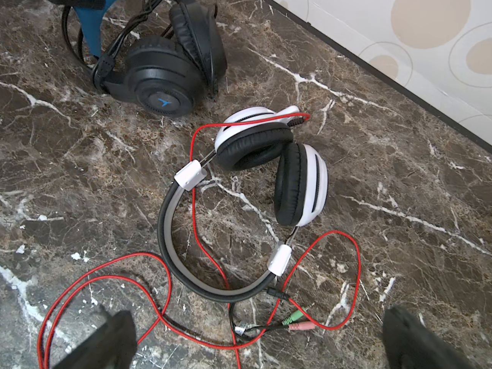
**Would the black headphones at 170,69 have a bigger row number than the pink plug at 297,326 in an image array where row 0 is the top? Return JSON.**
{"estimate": "no"}

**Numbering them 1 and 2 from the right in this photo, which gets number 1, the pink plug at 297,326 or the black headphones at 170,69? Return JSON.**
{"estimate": "the pink plug"}

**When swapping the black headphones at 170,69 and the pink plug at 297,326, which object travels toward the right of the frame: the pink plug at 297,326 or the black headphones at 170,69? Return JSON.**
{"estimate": "the black headphones"}

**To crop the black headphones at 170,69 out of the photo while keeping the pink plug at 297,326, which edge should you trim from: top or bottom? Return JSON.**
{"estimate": "top"}

